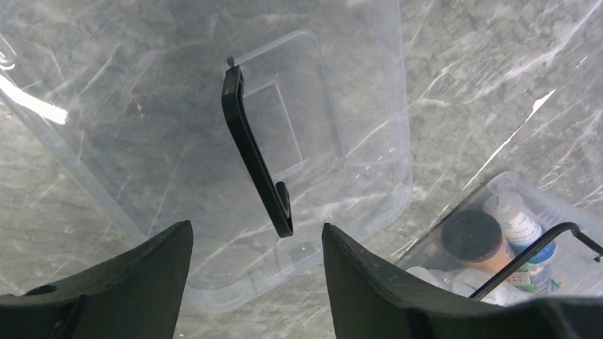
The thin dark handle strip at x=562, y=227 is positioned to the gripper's right.
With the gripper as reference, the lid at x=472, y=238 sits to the right.
